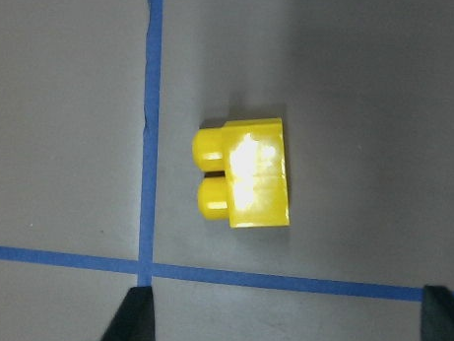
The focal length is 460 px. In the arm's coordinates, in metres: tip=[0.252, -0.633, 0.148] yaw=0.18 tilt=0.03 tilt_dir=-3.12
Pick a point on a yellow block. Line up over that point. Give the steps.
Yellow block: pixel (247, 193)
Spot straight below the gripper: (283, 204)
Error right in the image ≈ -0.022 m
Error up in the image ≈ 0.007 m
Image right, in the arm's axes = (cos(yaw), sin(yaw)) = (cos(0.18), sin(0.18)) = (0.984, 0.179)
Image up, in the arm's axes = (-sin(yaw), cos(yaw)) = (-0.179, 0.984)
Move = error right · image right + error up · image up = -0.022 · (0.984, 0.179) + 0.007 · (-0.179, 0.984) = (-0.023, 0.003) m
Goal = tip + move = (0.252, -0.633) + (-0.023, 0.003) = (0.229, -0.630) m
Length of the move = √((-0.023)² + 0.003²) = 0.023 m
Lined up to begin with (within 0.02 m)? 0.023 ≥ 0.02, so no
